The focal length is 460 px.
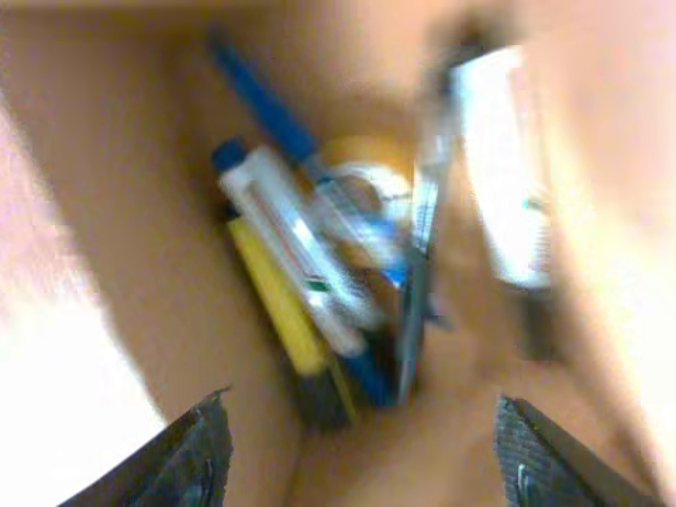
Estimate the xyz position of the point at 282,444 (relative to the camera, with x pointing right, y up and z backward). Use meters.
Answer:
(-0.023, -0.080, -0.194)

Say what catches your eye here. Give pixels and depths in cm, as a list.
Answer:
- blue cap (228,154): 16.4 cm

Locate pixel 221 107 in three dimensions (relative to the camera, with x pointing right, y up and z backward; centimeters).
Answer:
(-4.8, 6.0, -19.1)

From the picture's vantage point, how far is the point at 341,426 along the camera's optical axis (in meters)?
0.21

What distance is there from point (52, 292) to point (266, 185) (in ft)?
0.47

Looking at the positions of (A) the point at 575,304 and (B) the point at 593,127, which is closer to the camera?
(B) the point at 593,127

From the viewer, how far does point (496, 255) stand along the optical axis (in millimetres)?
197

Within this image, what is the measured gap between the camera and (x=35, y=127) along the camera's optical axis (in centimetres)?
11.3

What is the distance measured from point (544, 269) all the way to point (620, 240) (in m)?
0.03

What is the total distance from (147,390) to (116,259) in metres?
0.04

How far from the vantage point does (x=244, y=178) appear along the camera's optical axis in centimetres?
16.4

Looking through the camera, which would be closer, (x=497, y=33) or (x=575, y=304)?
(x=497, y=33)

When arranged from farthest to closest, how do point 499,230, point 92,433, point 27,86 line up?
point 92,433 → point 499,230 → point 27,86

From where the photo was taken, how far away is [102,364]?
246 millimetres

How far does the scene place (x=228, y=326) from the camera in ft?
0.58

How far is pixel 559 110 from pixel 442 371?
127 millimetres

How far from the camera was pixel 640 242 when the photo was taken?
186 millimetres

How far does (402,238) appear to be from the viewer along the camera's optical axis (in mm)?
180
